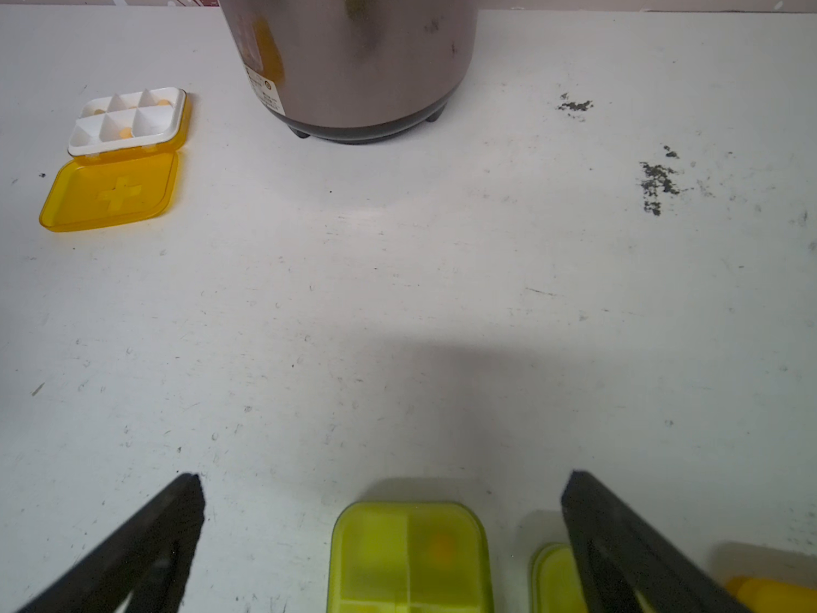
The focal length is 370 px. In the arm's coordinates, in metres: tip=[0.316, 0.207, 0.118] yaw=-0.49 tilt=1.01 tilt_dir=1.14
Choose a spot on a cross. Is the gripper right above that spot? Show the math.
Cross: at (119, 193)
Going straight down, the gripper lands at: (405, 504)
Error right in the picture ≈ -0.228 m
Error up in the picture ≈ 0.206 m
Picture right, in the arm's axes = (cos(yaw), sin(yaw)) = (cos(-0.49), sin(-0.49)) = (0.882, -0.471)
Picture up, in the arm's axes = (-sin(yaw), cos(yaw)) = (0.471, 0.882)
Move = error right * picture right + error up * picture up = -0.228 * (0.882, -0.471) + 0.206 * (0.471, 0.882) = (-0.104, 0.289) m
New position = tip + move = (0.316, 0.207) + (-0.104, 0.289) = (0.212, 0.496) m
Distance to move = sqrt((-0.104)^2 + 0.289^2) = 0.307 m
Lined up (within 0.02 m)? 0.307 >= 0.02, so no
